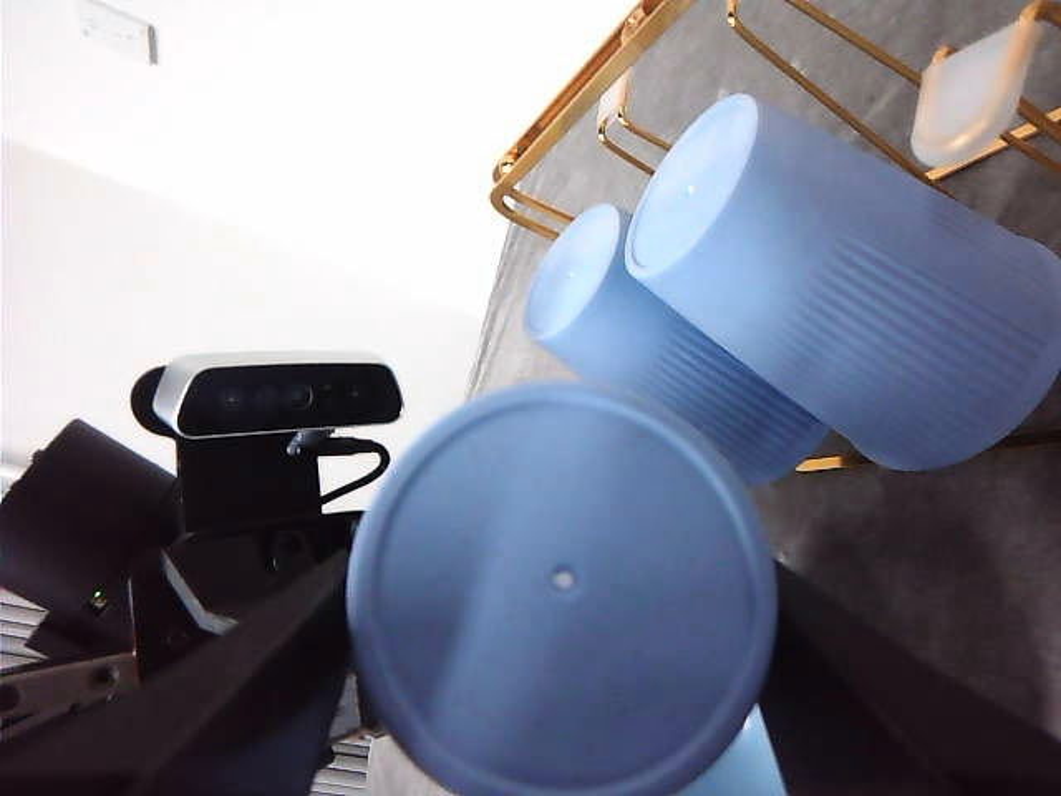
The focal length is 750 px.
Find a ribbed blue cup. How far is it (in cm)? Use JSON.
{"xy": [886, 305], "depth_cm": 19.4}
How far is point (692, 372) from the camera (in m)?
0.259
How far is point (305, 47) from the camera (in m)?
0.857
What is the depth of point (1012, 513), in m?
0.247
